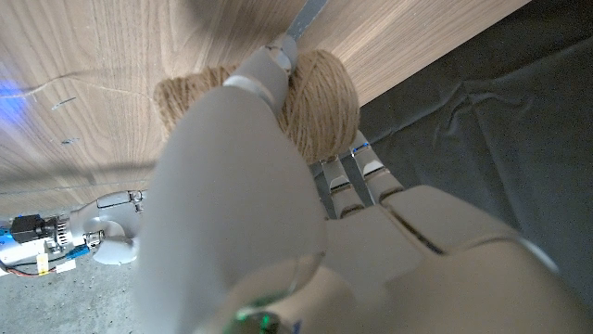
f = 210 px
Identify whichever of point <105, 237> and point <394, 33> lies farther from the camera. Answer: point <105, 237>
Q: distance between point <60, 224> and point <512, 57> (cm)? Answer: 70.6 centimetres
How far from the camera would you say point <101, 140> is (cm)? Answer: 32.4 centimetres
